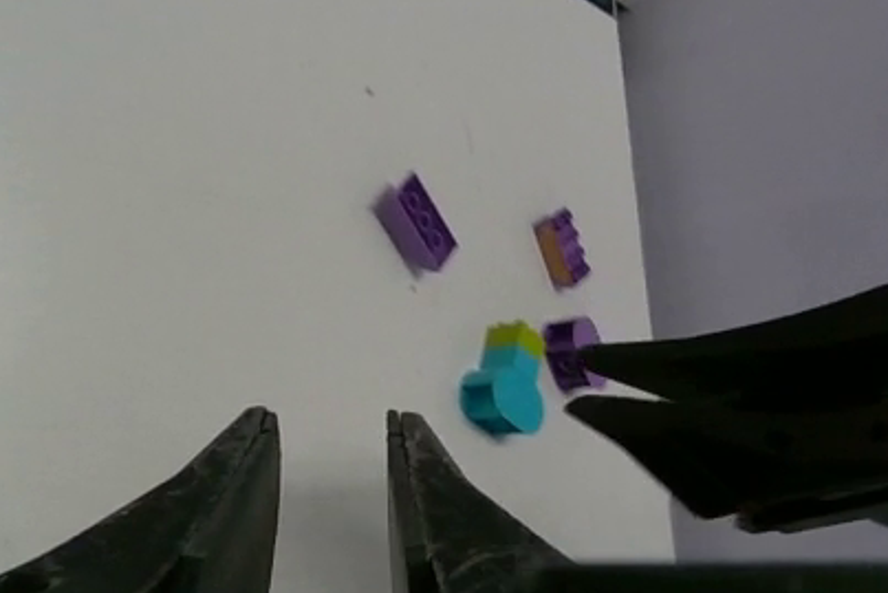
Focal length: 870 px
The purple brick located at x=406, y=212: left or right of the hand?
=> Right.
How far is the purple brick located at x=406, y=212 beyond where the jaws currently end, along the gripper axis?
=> 34.5 centimeters.
